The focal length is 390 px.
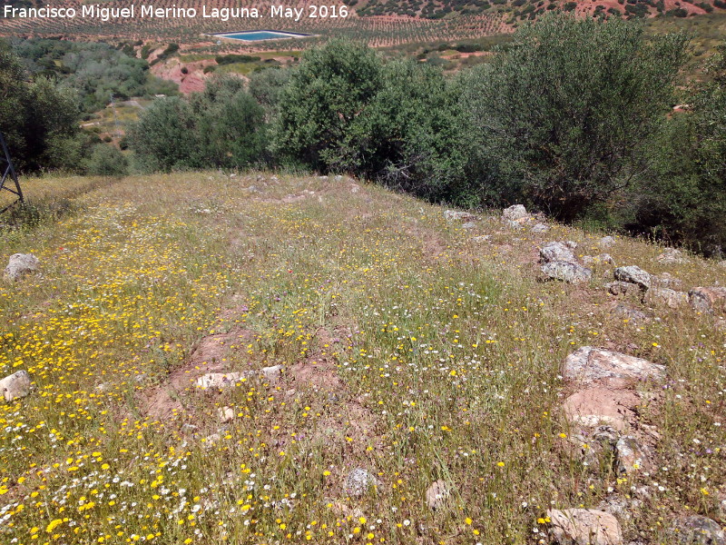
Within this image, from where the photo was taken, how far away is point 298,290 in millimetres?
7715

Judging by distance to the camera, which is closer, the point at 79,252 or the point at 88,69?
the point at 79,252

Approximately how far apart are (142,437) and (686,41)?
19934 millimetres

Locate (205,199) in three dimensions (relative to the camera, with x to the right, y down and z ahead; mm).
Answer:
(-5812, -2696, 14508)

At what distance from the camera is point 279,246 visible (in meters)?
10.1

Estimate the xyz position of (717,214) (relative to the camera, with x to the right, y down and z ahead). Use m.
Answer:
(14.15, -2.30, 15.70)

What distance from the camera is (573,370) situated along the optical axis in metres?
5.03

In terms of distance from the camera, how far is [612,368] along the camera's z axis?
502 centimetres

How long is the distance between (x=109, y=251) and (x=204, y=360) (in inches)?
230

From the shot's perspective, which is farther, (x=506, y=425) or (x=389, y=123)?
(x=389, y=123)

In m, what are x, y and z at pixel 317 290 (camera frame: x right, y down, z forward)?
(-0.88, 0.34, 7.59)

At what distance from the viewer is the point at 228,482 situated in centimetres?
375

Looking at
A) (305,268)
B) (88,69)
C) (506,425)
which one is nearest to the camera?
(506,425)

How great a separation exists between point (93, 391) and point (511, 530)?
17.1 ft

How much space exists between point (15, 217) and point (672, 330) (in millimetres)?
15957

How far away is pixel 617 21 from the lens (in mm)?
14078

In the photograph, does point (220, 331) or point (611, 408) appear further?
point (220, 331)

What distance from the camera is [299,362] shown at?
5793 mm

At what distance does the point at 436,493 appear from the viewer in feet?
11.8

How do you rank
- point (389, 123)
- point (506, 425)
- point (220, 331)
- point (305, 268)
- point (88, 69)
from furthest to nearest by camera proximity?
point (88, 69) → point (389, 123) → point (305, 268) → point (220, 331) → point (506, 425)

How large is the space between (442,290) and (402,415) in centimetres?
319

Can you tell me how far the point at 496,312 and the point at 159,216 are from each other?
1066 centimetres

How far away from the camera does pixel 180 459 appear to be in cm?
385
